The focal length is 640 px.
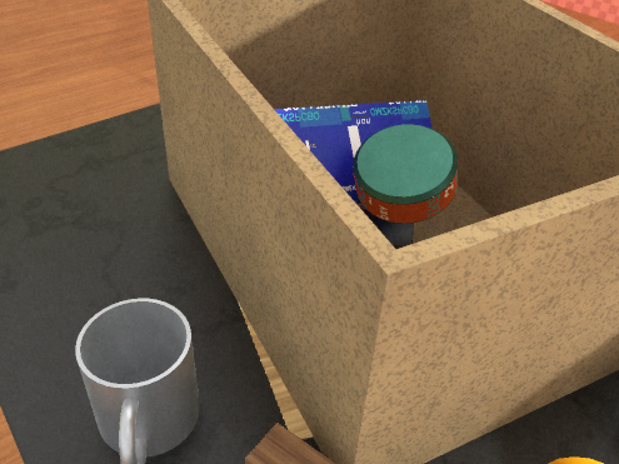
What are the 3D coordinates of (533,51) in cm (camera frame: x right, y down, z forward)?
(19.6, -15.7, 56.3)

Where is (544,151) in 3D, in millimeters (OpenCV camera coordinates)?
(213, -73, 584)

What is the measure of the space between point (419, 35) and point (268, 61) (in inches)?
6.87

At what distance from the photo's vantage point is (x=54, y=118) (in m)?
2.431

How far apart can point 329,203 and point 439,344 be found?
0.105 metres

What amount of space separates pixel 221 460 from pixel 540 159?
382 mm

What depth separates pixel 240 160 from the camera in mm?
453

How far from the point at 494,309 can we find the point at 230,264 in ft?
0.854

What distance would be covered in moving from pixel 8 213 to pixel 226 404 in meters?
0.329

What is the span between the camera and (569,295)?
0.404 meters

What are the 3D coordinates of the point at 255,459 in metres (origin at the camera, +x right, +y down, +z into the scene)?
(-0.035, 0.150, 0.422)

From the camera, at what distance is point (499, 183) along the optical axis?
0.652 metres

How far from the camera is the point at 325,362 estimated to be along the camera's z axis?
408 mm

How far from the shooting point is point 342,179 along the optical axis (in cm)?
55.5

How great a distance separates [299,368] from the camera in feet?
1.517

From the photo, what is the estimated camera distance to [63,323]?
21.57 inches

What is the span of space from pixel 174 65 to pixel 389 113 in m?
0.197

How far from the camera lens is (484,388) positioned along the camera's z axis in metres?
0.433
